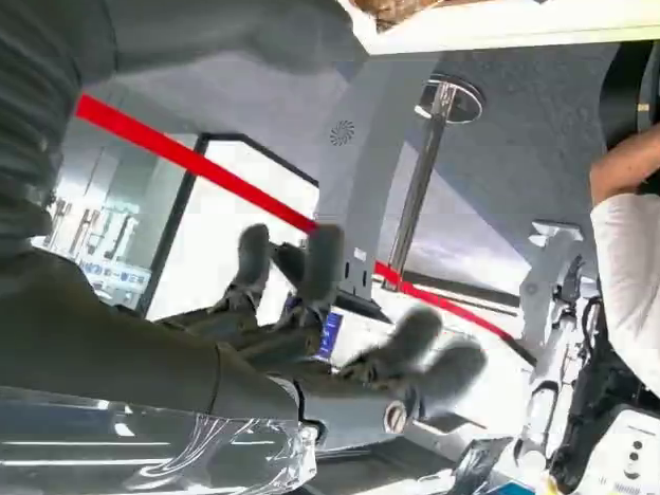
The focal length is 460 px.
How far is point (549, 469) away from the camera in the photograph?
162.5 cm

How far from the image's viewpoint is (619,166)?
2.343 feet

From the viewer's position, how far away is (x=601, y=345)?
1645 millimetres

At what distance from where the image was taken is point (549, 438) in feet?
5.33

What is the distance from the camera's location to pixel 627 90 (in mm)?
664

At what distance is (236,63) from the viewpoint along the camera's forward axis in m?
2.47

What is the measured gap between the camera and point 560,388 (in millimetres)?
1642

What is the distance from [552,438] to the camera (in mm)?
1645
